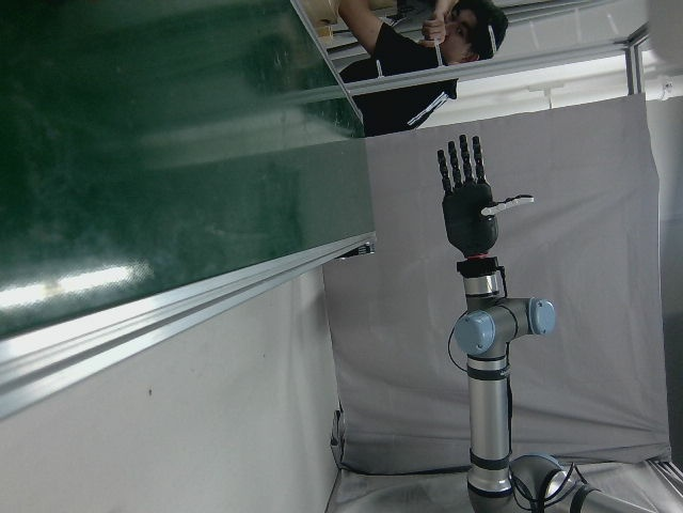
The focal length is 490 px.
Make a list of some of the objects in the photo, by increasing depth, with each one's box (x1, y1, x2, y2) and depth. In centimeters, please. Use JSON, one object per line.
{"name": "green chalkboard", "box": [0, 0, 372, 338], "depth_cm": 19.2}
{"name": "gray curtain", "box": [324, 96, 670, 473], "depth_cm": 138.2}

